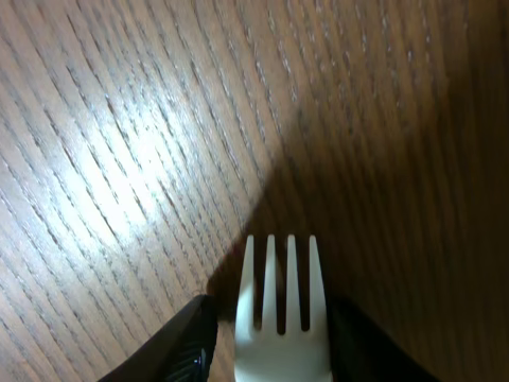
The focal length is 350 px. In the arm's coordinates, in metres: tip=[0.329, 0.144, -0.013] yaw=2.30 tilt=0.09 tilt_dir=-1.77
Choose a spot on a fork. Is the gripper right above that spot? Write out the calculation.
Fork: at (276, 357)
Going straight down, the gripper lands at: (263, 313)
Error right in the picture ≈ 0.003 m
Error up in the picture ≈ 0.001 m
Picture right, in the arm's axes = (cos(yaw), sin(yaw)) = (cos(2.30), sin(2.30)) = (-0.666, 0.746)
Picture up, in the arm's axes = (-sin(yaw), cos(yaw)) = (-0.746, -0.666)
Move = error right × picture right + error up × picture up = 0.003 × (-0.666, 0.746) + 0.001 × (-0.746, -0.666) = (-0.003, 0.002) m
Goal = tip + move = (0.329, 0.144) + (-0.003, 0.002) = (0.326, 0.146) m
Length of the move = √((-0.003)² + 0.002²) = 0.004 m
Lined up (within 0.02 m)? 0.004 < 0.02, so yes
